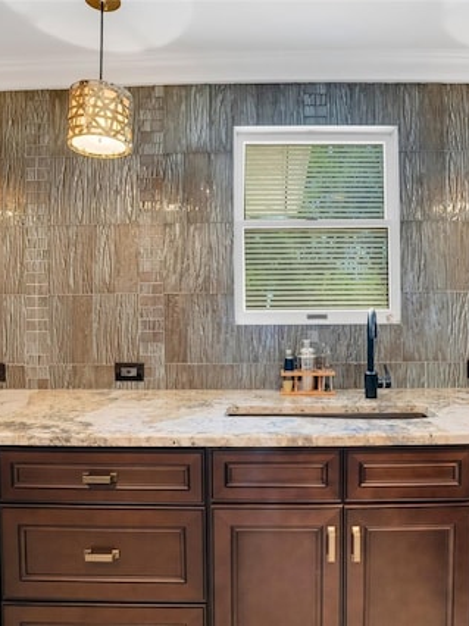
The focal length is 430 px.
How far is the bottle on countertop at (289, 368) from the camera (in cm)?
206.2
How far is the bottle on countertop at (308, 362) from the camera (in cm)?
204.3
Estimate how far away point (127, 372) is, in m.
2.15
